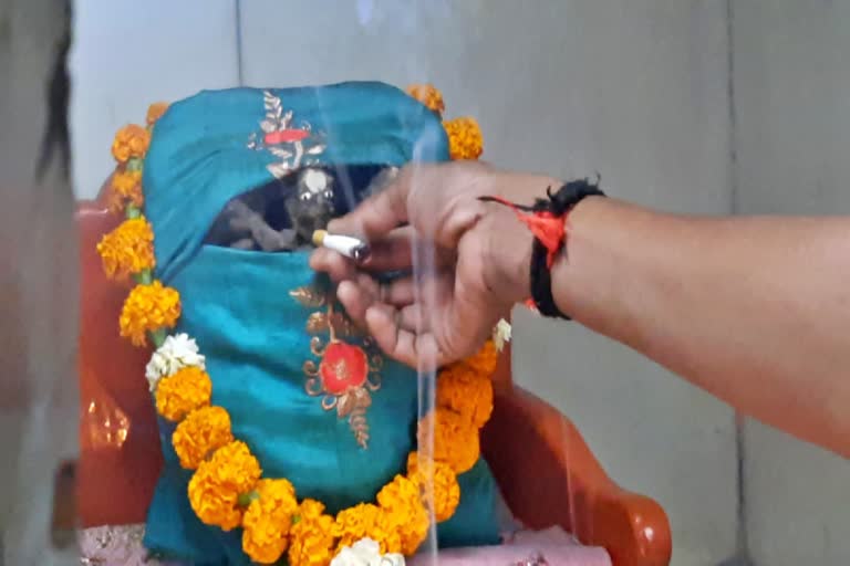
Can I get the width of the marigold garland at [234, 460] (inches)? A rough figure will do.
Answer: 9 inches
